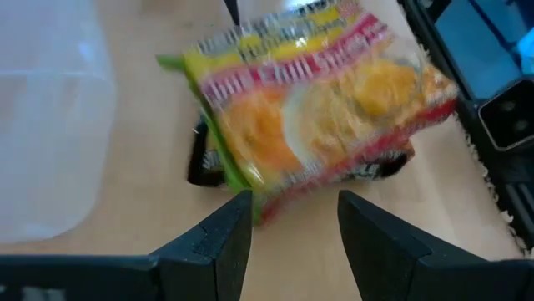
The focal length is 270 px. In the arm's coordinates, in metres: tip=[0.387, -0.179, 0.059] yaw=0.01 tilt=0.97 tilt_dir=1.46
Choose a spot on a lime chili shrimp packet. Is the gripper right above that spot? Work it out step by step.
Lime chili shrimp packet: pixel (319, 90)
Going straight down, the gripper lands at: (268, 244)
Offset right in the image ~ 0.012 m
Offset up in the image ~ 0.053 m
Image right, in the arm's axes = (cos(yaw), sin(yaw)) = (cos(0.01), sin(0.01)) = (1.000, 0.010)
Image up, in the arm's axes = (-sin(yaw), cos(yaw)) = (-0.010, 1.000)
Move = offset right * image right + offset up * image up = 0.012 * (1.000, 0.010) + 0.053 * (-0.010, 1.000) = (0.011, 0.053) m
New position = tip + move = (0.387, -0.179) + (0.011, 0.053) = (0.398, -0.126) m
Length of the move = sqrt(0.011**2 + 0.053**2) = 0.054 m
Lined up (within 0.02 m)? 0.054 >= 0.02, so no
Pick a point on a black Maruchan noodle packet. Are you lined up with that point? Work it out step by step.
Black Maruchan noodle packet: pixel (206, 171)
Going straight down, the gripper lands at: (268, 244)
Offset right in the image ~ -0.040 m
Offset up in the image ~ 0.031 m
Image right, in the arm's axes = (cos(yaw), sin(yaw)) = (cos(0.01), sin(0.01)) = (1.000, 0.010)
Image up, in the arm's axes = (-sin(yaw), cos(yaw)) = (-0.010, 1.000)
Move = offset right * image right + offset up * image up = -0.040 * (1.000, 0.010) + 0.031 * (-0.010, 1.000) = (-0.040, 0.031) m
New position = tip + move = (0.387, -0.179) + (-0.040, 0.031) = (0.347, -0.148) m
Length of the move = sqrt((-0.040)**2 + 0.031**2) = 0.051 m
Lined up (within 0.02 m)? 0.051 >= 0.02, so no
